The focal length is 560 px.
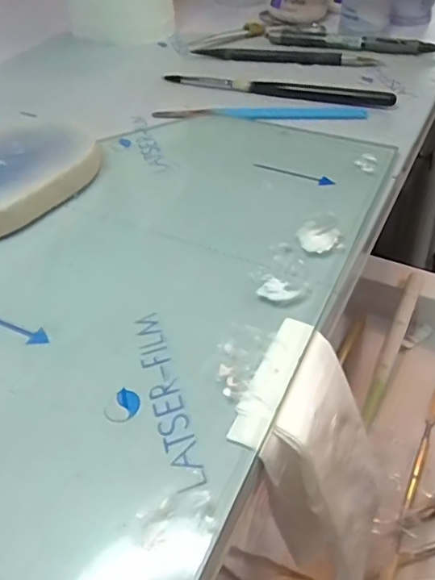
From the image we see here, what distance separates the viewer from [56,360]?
227mm

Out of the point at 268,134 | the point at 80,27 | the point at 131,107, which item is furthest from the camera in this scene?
the point at 80,27

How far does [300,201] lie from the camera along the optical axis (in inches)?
11.20

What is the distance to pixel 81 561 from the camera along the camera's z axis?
0.575ft

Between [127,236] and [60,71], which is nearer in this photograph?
[127,236]

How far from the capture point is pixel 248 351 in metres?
0.218

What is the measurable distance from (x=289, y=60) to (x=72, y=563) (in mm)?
364

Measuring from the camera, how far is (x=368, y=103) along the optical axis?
357mm

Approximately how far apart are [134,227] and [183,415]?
0.113 m

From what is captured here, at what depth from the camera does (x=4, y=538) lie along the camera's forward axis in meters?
0.182

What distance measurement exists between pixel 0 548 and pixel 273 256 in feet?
0.486

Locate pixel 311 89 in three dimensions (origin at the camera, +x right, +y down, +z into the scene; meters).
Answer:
(0.064, -0.136, 0.370)

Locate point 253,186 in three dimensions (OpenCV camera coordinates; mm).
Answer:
(20, -56, 301)

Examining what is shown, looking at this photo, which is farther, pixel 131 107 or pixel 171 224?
pixel 131 107

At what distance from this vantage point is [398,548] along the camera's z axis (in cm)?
33.2

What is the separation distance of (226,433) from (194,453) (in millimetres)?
12

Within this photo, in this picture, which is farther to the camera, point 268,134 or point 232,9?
point 232,9

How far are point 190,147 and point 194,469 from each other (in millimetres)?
201

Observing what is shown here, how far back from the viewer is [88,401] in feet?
0.698

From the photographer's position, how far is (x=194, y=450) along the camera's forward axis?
0.195m

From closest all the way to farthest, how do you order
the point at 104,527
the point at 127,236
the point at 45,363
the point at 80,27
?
the point at 104,527
the point at 45,363
the point at 127,236
the point at 80,27

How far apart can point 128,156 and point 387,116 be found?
0.550 feet

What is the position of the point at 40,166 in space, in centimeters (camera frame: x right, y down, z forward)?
(-9.4, -6.6, 30.2)
